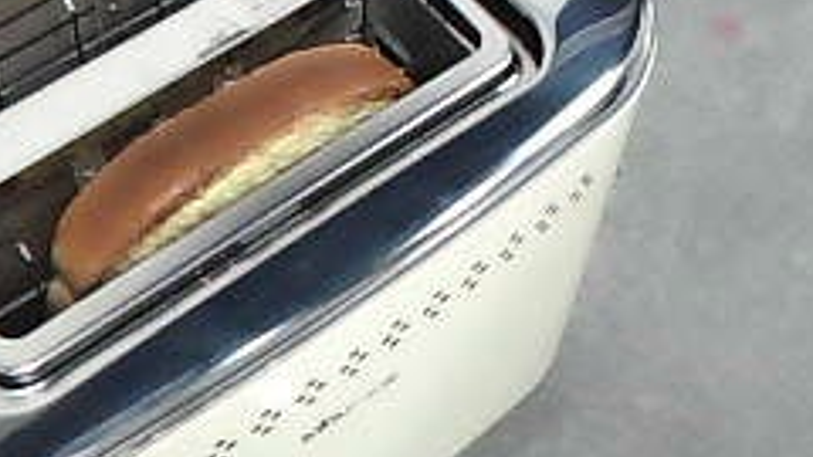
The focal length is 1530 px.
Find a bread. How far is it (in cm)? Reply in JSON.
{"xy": [215, 150], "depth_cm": 35.4}
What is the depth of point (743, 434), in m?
0.542
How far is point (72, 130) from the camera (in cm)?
36.3
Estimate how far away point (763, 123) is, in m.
0.600
